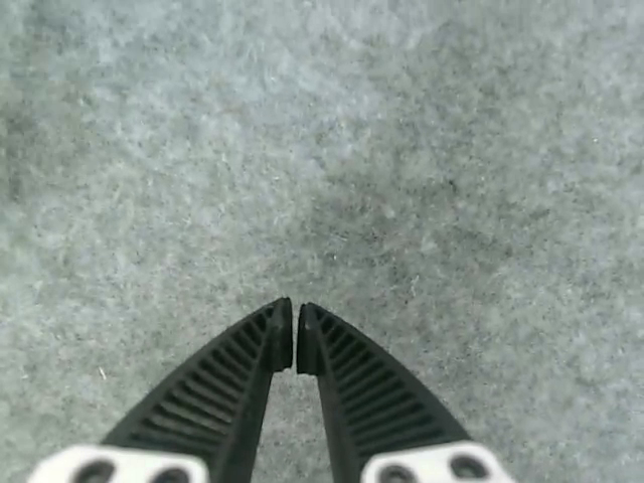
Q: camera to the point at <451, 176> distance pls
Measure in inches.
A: 6.1 inches
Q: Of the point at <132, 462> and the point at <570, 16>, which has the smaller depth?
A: the point at <132, 462>
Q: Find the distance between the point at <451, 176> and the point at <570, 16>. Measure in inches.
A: 2.7 inches
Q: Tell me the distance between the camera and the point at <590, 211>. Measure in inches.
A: 6.3 inches
